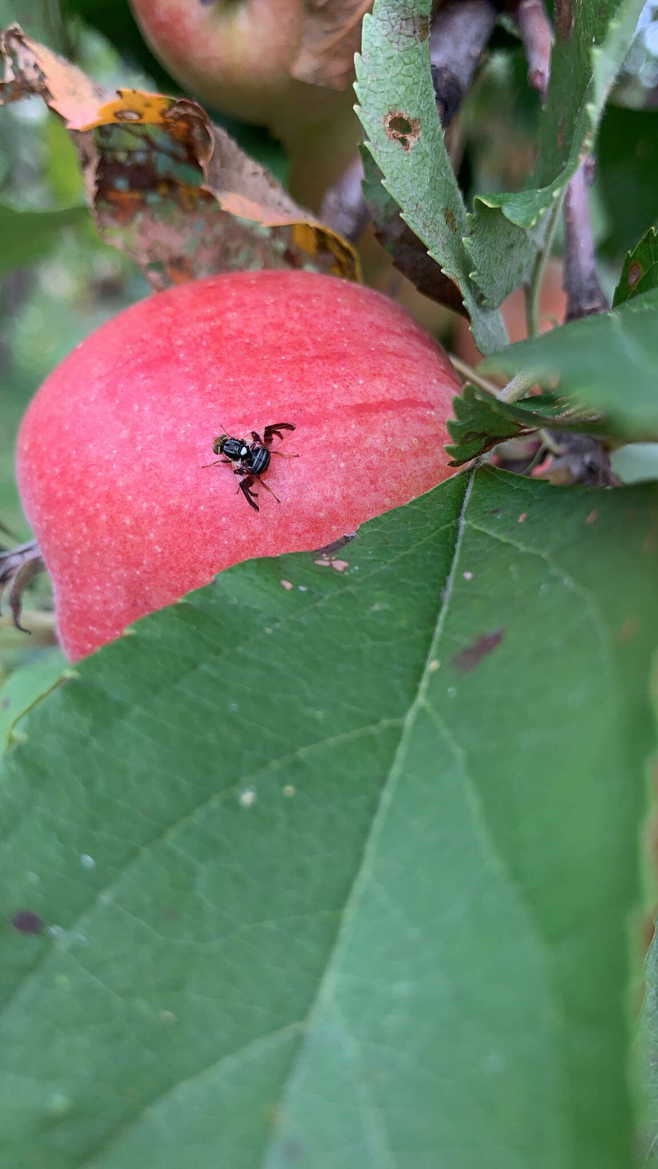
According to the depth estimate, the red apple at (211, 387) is 117 mm from the camera.
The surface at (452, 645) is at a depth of 89 mm.
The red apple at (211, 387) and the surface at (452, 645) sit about 47 mm from each other.
